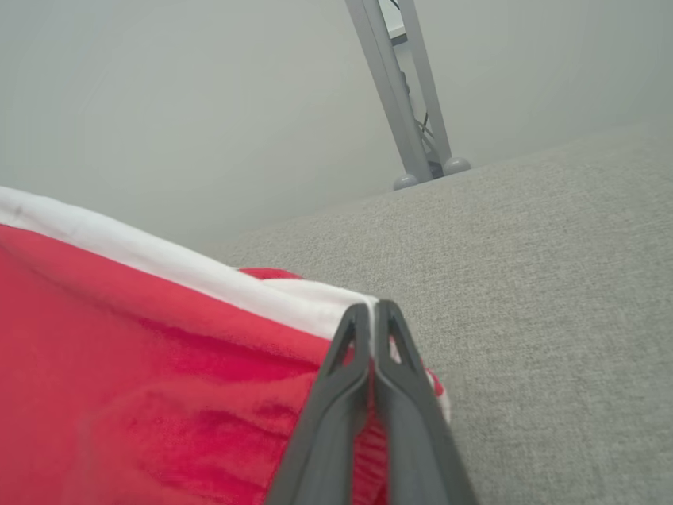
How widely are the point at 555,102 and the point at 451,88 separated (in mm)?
136

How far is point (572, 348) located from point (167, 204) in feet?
2.217

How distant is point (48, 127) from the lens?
0.636 m

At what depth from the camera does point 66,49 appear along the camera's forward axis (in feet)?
1.854

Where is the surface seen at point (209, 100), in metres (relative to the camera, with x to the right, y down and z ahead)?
(-0.177, -0.213, 0.573)

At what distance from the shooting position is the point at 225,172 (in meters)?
0.635

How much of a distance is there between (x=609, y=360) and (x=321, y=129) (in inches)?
19.91

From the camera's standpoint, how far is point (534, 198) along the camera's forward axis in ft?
0.718

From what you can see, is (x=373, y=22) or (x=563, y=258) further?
(x=373, y=22)

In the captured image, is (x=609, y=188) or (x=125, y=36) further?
(x=125, y=36)

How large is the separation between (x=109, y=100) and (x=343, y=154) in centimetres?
34.6

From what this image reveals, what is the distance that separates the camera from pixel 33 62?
58.2cm

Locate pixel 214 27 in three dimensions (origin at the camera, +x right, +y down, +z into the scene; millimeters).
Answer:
(-154, -284, 518)

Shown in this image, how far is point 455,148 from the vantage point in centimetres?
55.8

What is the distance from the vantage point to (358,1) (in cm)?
47.7

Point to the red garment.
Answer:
[96, 375]

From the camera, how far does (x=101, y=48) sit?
0.557 m
